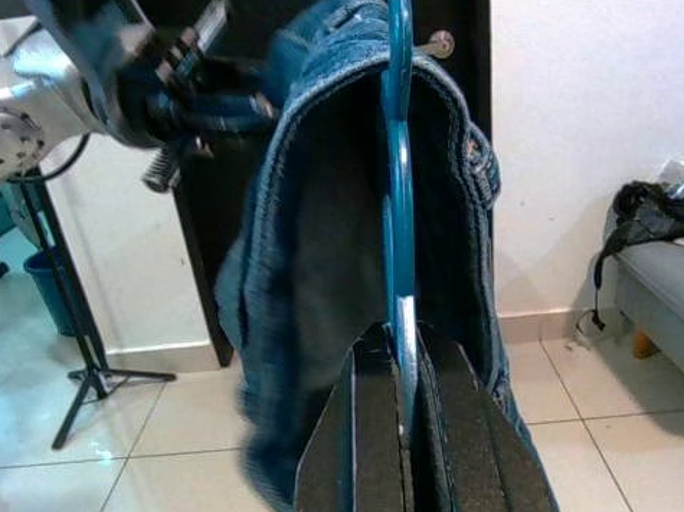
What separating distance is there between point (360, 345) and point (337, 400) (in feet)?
0.036

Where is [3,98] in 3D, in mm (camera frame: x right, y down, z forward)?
(-203, -94, 353)

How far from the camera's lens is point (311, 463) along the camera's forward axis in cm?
7.2

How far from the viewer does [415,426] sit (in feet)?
0.265

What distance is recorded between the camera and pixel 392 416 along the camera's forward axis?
76mm

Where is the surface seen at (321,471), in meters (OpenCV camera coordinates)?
(-0.002, 0.026, 0.071)

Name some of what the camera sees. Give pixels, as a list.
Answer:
- hanger [398, 138]

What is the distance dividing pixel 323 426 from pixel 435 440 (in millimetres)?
15

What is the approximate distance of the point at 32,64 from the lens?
34.6 cm

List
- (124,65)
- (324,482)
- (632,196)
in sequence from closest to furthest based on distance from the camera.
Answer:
1. (324,482)
2. (124,65)
3. (632,196)

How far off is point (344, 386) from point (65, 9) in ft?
0.956

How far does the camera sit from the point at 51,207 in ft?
4.749

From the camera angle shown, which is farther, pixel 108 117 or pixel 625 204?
pixel 625 204

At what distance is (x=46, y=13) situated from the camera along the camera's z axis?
297 mm

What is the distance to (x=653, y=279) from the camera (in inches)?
45.14

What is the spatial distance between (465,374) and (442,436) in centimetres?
1.3

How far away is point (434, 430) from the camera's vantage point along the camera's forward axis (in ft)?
0.248
